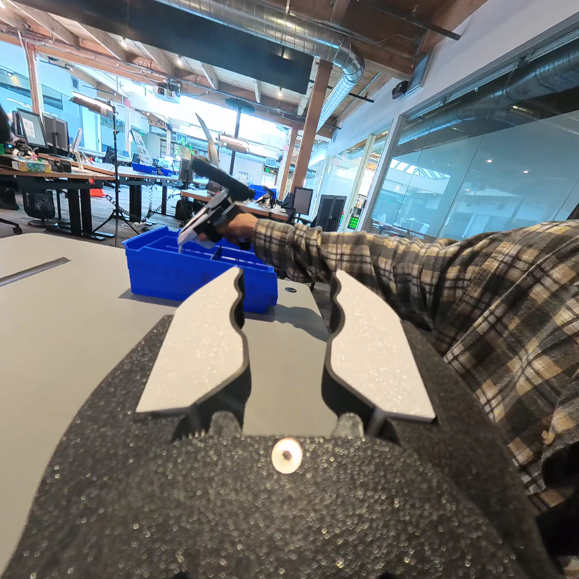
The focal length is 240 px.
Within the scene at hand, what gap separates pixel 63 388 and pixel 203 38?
468.2cm

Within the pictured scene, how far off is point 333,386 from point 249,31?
423.1cm

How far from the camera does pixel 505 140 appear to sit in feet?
7.879

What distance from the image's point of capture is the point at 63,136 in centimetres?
277.9

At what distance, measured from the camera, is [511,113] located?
2.423m

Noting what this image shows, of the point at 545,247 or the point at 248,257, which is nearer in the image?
the point at 545,247

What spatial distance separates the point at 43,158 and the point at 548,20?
174.50 inches

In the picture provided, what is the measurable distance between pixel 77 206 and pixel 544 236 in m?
3.608

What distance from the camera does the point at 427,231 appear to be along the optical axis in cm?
316.1

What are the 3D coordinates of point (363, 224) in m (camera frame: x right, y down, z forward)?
(1.245, -1.098, 4.086)

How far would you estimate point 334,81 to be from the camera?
13.265ft

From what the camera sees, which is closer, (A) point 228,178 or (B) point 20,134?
(A) point 228,178

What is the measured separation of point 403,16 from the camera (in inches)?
101.03

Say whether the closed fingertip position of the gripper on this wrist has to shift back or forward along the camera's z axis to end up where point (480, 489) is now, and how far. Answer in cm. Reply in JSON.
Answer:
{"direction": "back", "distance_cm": 9.5}

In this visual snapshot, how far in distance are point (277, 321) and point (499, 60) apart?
10.179 feet

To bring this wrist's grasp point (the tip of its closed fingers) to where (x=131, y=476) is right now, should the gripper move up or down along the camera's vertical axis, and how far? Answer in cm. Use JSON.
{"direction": "down", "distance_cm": 4.5}

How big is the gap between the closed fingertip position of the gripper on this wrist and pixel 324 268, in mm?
330

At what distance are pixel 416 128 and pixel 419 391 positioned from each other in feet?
14.720

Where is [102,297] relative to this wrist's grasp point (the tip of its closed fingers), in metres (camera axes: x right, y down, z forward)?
(-0.338, 0.024, 0.296)

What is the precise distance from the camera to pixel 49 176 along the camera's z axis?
194.3 cm

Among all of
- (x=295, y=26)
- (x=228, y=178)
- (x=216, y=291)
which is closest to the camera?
(x=216, y=291)

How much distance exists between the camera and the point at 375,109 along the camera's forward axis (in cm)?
426.4

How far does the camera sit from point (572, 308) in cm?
24.6

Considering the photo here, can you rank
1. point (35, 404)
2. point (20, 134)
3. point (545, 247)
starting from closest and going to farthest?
point (35, 404) < point (545, 247) < point (20, 134)

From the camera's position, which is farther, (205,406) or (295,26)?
(295,26)

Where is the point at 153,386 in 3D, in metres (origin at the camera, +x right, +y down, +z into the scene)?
(-0.037, 0.026, 0.066)

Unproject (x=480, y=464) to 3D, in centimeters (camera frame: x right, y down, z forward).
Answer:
(4.1, 3.8, 5.2)
